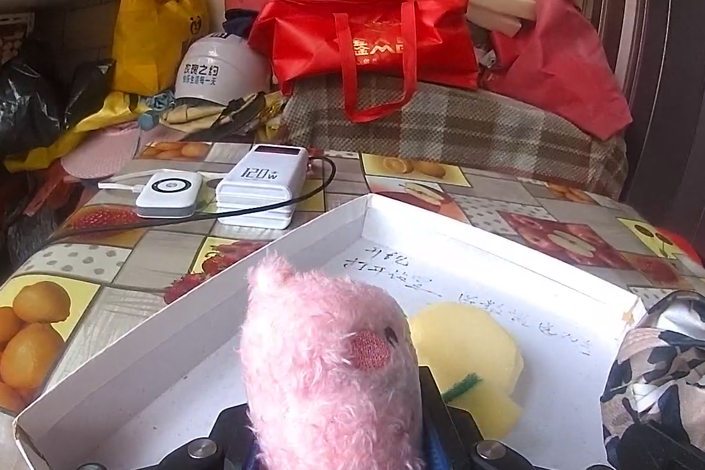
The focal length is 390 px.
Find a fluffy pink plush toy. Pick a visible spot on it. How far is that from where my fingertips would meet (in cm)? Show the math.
Where the fingertips would meet: pixel (342, 386), depth ≈ 13.1 cm
Fluffy pink plush toy: pixel (332, 409), depth ≈ 7.2 cm
Forward = object depth − fingertip depth = 7.2 − 13.1 = -5.9 cm
Right of the fingertips ≈ -0.2 cm
Down from the fingertips ≈ -1.1 cm
Distance = √(forward² + right² + down²) = √((-5.9)² + (-0.2)² + (-1.1)²) = 6.0 cm
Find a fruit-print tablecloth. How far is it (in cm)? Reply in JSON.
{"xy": [14, 339], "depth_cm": 17.3}
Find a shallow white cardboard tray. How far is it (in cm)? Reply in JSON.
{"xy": [198, 307], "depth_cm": 18.6}
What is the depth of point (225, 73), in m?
0.669
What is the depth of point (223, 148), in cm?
51.6
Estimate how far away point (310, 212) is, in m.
0.377
